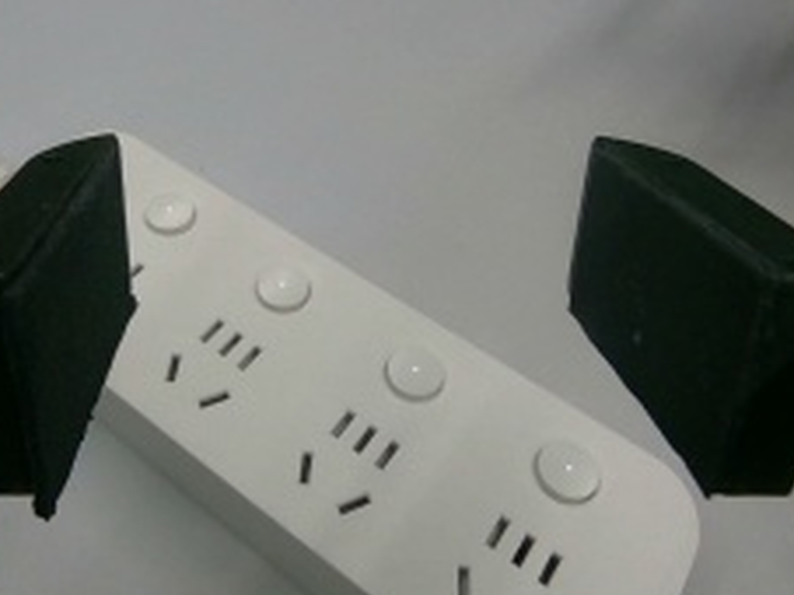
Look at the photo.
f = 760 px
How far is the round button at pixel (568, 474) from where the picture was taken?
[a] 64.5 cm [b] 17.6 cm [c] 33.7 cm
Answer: b
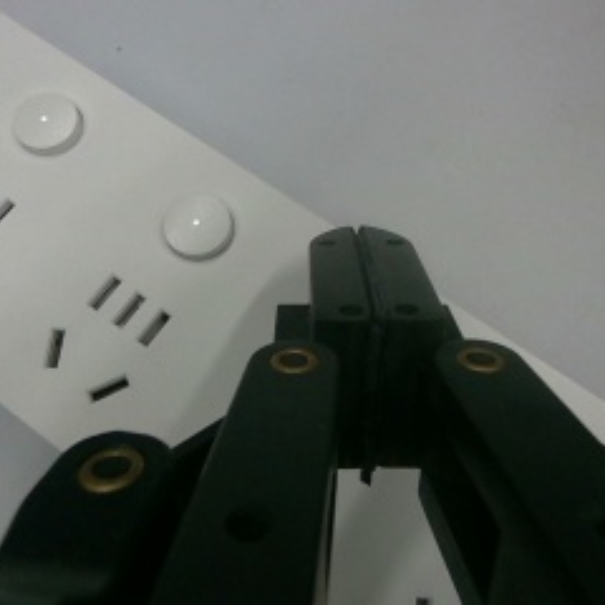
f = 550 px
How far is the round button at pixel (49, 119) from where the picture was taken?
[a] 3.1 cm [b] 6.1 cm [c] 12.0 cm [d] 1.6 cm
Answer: c
